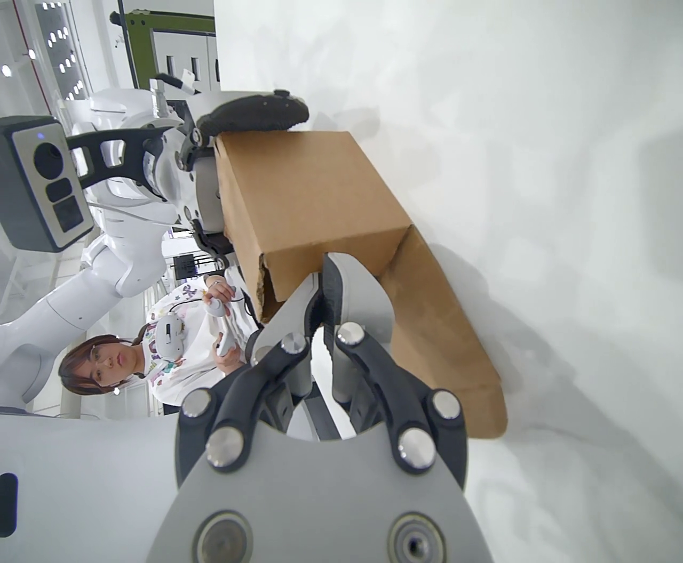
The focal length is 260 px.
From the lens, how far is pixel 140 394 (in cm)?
365.6

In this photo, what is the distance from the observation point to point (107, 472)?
0.316 m

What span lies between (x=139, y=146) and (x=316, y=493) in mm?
244

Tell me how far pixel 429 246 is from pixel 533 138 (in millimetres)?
59

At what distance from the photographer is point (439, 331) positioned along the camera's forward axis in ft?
0.399

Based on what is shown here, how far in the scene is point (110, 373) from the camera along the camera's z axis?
2.581ft

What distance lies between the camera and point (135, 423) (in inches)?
15.69

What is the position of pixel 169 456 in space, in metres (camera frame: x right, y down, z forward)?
(-0.259, 0.302, 0.377)

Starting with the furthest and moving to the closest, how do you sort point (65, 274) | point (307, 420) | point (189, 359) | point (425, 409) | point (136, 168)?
point (65, 274) > point (189, 359) > point (307, 420) > point (136, 168) > point (425, 409)

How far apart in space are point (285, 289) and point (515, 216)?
0.324ft

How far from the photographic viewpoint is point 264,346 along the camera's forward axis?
0.087 m

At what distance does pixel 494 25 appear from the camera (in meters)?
0.075

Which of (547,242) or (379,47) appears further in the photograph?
(379,47)

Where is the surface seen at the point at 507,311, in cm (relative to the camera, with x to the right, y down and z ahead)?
(6.7, 1.7, 9.4)

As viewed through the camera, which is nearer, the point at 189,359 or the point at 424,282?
the point at 424,282

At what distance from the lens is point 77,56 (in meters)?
3.671

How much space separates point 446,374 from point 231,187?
0.462ft

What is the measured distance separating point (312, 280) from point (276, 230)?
1.13 inches

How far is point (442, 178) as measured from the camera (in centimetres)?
10.8

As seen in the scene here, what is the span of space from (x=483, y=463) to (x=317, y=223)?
5.76 inches

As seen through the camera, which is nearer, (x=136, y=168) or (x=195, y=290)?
(x=136, y=168)

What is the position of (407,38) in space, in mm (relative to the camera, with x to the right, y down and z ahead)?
(32, -99, 105)

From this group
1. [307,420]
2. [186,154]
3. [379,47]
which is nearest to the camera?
[379,47]
